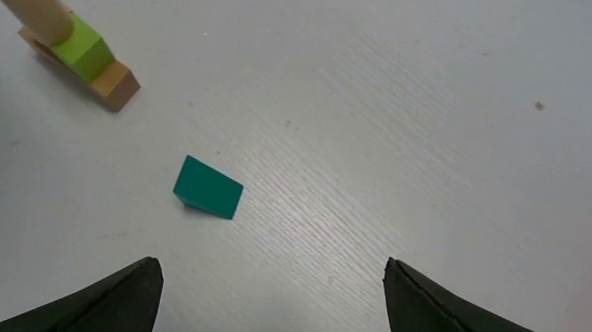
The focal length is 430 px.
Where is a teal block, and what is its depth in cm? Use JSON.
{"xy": [204, 189], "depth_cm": 26.9}
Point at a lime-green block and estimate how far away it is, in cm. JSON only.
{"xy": [86, 53], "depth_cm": 25.2}
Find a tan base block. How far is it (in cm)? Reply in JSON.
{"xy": [114, 86], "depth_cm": 27.4}
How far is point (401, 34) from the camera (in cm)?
31.6
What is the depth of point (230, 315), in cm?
27.8
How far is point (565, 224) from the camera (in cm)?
29.9
